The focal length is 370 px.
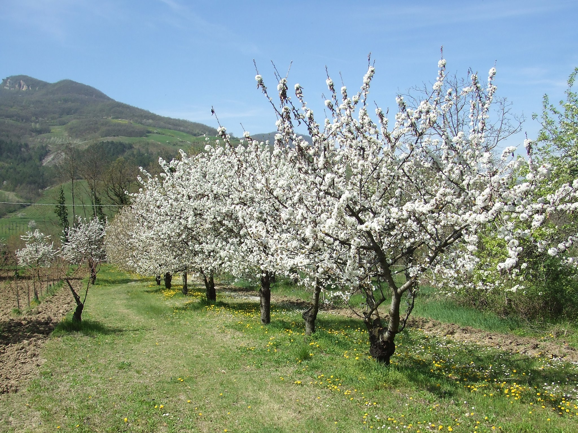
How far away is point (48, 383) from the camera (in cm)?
760

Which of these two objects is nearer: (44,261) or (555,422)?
(555,422)

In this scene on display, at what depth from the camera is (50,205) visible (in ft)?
187

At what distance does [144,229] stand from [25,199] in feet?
199

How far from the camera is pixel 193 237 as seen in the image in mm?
15781

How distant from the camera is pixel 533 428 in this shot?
16.8 feet

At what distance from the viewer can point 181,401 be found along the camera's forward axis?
674 centimetres

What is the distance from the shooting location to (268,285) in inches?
486

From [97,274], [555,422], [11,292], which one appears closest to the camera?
[555,422]

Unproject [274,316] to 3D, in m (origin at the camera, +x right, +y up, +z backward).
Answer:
(-0.58, -3.91, -14.39)

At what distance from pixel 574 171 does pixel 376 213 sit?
9.05 meters

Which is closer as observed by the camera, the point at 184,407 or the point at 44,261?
the point at 184,407

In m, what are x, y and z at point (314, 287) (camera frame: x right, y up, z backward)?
(0.70, -1.97, -10.09)

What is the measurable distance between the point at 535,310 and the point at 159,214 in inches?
620

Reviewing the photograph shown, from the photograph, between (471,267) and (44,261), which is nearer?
(471,267)

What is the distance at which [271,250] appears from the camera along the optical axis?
8305 millimetres

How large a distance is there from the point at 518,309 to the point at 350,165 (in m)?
8.98

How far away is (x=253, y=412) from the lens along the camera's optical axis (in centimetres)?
626

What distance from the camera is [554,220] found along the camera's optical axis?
12.7 m

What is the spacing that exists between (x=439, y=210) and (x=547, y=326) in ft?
24.8

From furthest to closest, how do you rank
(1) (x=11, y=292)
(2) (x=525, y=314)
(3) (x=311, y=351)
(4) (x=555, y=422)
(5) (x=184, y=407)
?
(1) (x=11, y=292), (2) (x=525, y=314), (3) (x=311, y=351), (5) (x=184, y=407), (4) (x=555, y=422)

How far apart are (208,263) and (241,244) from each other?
8.83 ft

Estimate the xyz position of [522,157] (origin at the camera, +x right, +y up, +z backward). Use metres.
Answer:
(3.28, 0.83, -5.15)
